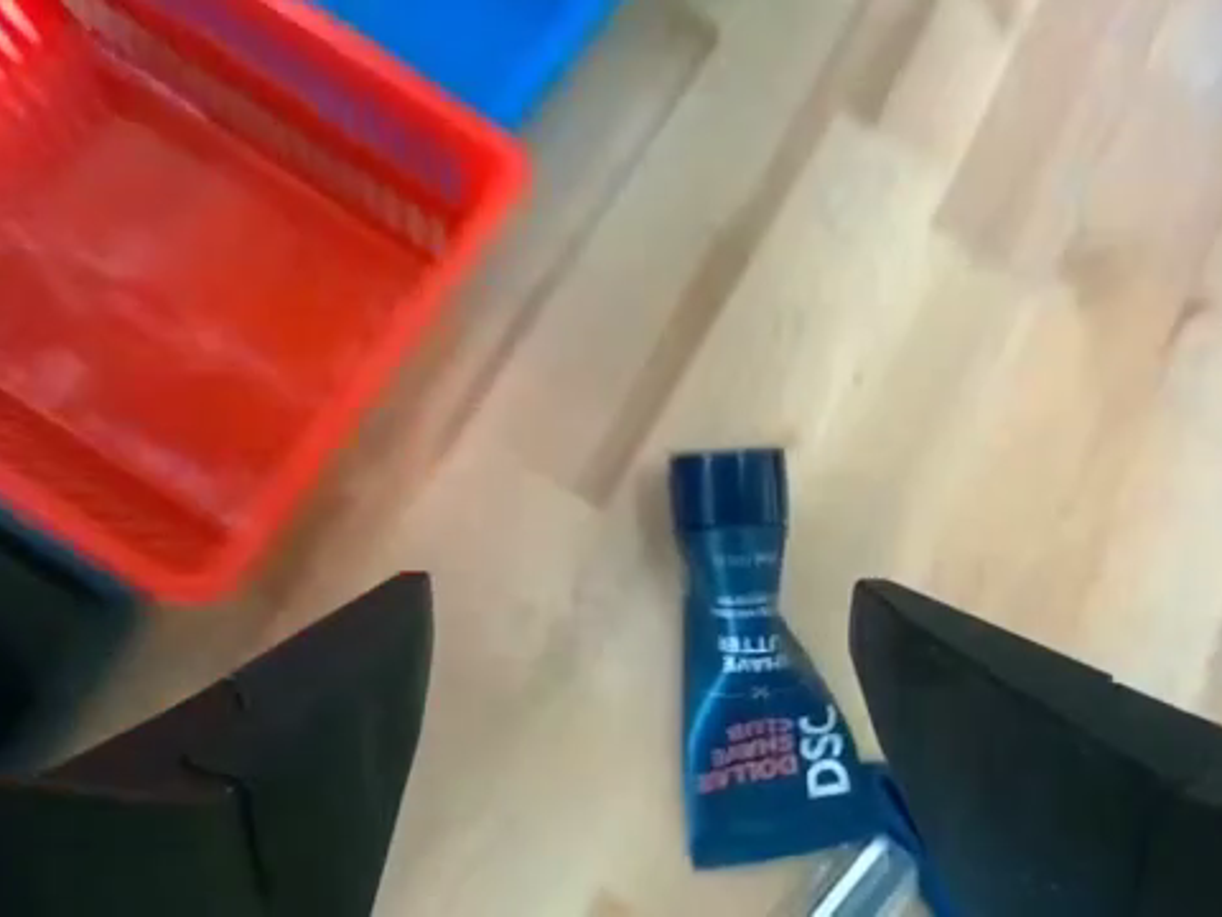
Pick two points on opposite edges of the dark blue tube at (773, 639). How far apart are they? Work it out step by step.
Real size ≈ 10.6 cm
Endpoints: (756, 449), (793, 857)
Apparent size = √((793 - 756)² + (857 - 449)²) = 410 px
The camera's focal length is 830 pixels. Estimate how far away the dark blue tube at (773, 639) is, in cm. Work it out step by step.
Distance from the camera = focal length × real size / apparent size = 830 × 10.6 / 410 = 21.5 cm
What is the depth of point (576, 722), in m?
0.229
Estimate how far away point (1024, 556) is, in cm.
27.8
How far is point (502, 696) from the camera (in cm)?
22.6
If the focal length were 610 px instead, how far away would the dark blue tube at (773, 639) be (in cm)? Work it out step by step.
Distance from the camera = focal length × real size / apparent size = 610 × 10.6 / 410 = 15.8 cm
